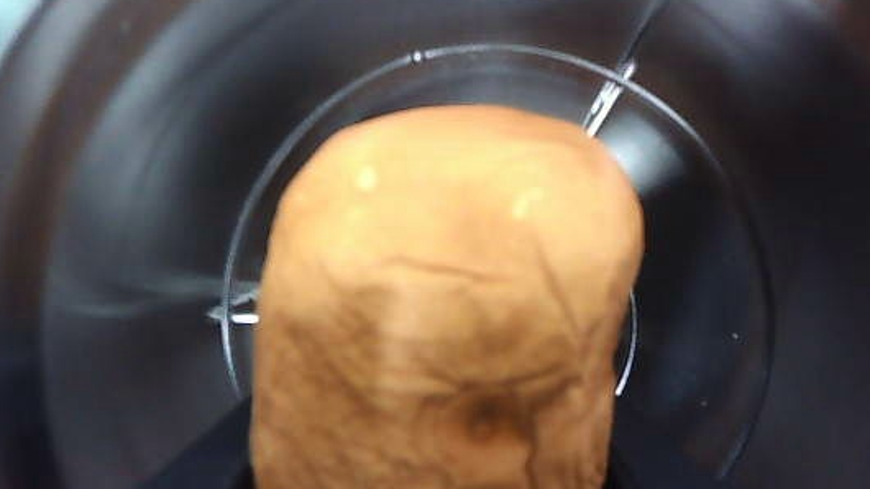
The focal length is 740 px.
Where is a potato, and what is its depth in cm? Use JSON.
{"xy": [447, 343], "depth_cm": 7.1}
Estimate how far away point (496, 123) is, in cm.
8.2
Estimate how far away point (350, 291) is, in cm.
7.2
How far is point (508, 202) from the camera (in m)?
0.074
